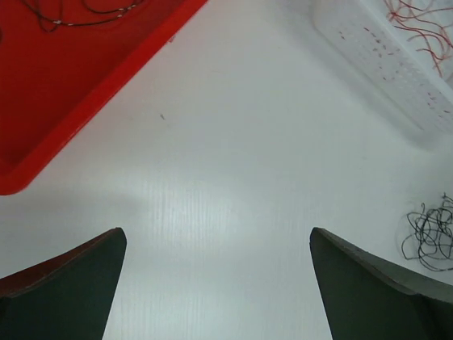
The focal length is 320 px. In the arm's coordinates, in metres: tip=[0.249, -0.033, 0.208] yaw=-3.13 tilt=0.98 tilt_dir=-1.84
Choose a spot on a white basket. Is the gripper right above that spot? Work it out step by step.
White basket: pixel (438, 97)
Spot straight below the gripper: (144, 221)
Error right in the image ≈ 0.338 m
Error up in the image ≈ 0.150 m
Image right, in the arm's axes = (cos(yaw), sin(yaw)) = (cos(-3.13), sin(-3.13)) = (-1.000, -0.012)
Image up, in the arm's axes = (-sin(yaw), cos(yaw)) = (0.012, -1.000)
Move = error right × image right + error up × image up = 0.338 × (-1.000, -0.012) + 0.150 × (0.012, -1.000) = (-0.336, -0.154) m
Target = tip + move = (0.249, -0.033) + (-0.336, -0.154) = (-0.087, -0.187) m
Length of the move = √((-0.336)² + (-0.154)²) = 0.370 m
Lined up (within 0.02 m)? 0.370 ≥ 0.02, so no
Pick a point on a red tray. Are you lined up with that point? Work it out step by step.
Red tray: pixel (28, 94)
Spot straight below the gripper: (144, 221)
Error right in the image ≈ -0.108 m
Error up in the image ≈ 0.116 m
Image right, in the arm's axes = (cos(yaw), sin(yaw)) = (cos(-3.13), sin(-3.13)) = (-1.000, -0.012)
Image up, in the arm's axes = (-sin(yaw), cos(yaw)) = (0.012, -1.000)
Move = error right × image right + error up × image up = -0.108 × (-1.000, -0.012) + 0.116 × (0.012, -1.000) = (0.109, -0.115) m
Target = tip + move = (0.249, -0.033) + (0.109, -0.115) = (0.358, -0.148) m
Length of the move = √(0.109² + (-0.115)²) = 0.158 m
Lined up (within 0.02 m)? 0.158 ≥ 0.02, so no
